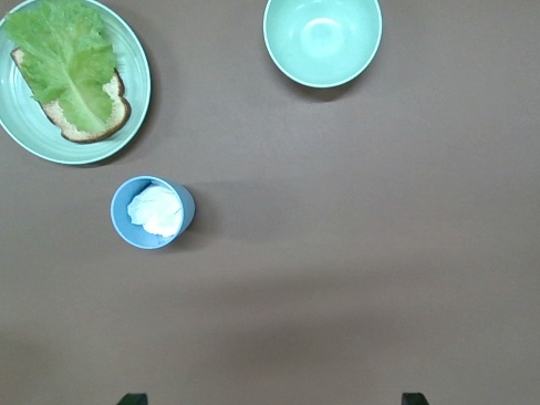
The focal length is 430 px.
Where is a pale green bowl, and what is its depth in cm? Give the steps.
Pixel: (323, 13)
Edge pixels: (263, 28), (381, 28)
Apparent size = 381 − 263 = 118 px
Physical size ≈ 13.4 cm
Distance = focal length × physical size ÷ apparent size = 430 × 13.4 ÷ 118 = 48.8 cm
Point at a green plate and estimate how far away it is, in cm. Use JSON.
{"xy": [20, 116], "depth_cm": 52.8}
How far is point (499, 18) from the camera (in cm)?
53.1
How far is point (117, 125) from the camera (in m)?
0.53
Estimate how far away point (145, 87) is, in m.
0.52
